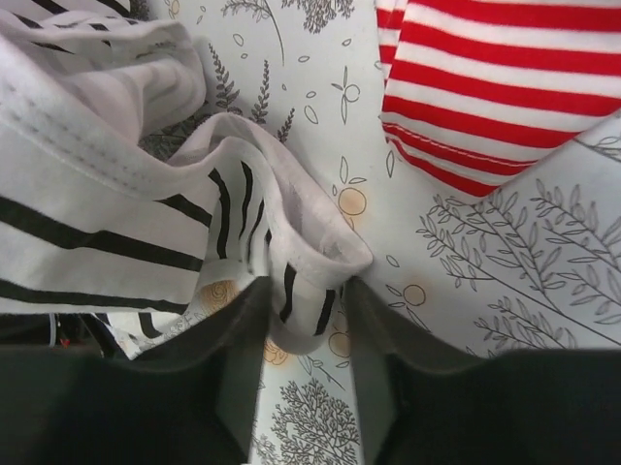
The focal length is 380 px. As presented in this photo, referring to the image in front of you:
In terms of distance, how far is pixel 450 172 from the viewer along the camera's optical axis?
0.375 feet

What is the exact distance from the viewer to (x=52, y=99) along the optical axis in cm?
7.9

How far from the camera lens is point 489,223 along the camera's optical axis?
4.75 inches

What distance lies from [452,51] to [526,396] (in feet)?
0.31

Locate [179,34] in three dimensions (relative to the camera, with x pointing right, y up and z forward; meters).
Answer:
(-0.055, 0.085, 0.159)

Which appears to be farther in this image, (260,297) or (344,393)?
(344,393)

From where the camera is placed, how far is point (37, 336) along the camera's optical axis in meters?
0.34

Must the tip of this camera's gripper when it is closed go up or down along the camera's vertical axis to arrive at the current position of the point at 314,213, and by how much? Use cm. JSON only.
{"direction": "up", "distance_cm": 2.9}

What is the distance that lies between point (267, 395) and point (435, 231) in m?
0.12

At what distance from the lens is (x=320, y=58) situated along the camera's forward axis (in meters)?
0.15

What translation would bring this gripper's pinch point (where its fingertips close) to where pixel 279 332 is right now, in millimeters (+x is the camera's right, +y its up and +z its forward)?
(-11, -19, 1)

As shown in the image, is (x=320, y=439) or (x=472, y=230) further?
(x=320, y=439)

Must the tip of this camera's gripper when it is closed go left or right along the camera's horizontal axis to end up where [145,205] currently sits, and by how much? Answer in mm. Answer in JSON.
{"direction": "left", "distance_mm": 46}

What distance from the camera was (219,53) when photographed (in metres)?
0.19

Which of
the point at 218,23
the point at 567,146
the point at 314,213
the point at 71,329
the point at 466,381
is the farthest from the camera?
the point at 71,329

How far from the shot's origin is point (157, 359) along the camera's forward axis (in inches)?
2.72

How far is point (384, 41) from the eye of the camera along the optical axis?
0.11 m

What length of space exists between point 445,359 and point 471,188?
2.43 inches

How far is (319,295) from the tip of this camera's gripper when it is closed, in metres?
0.009

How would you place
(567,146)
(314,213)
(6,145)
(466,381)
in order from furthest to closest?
(314,213) > (567,146) > (6,145) > (466,381)

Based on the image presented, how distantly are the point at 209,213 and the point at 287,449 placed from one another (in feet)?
0.42

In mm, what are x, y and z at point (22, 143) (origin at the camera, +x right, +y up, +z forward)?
(-62, 20, 81)

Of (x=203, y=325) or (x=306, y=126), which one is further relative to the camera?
(x=306, y=126)

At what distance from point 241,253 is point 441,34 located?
12.1cm

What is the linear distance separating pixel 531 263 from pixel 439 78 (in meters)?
0.06

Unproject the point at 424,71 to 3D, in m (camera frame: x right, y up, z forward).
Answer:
(0.031, 0.045, 0.103)

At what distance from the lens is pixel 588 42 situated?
8.8cm
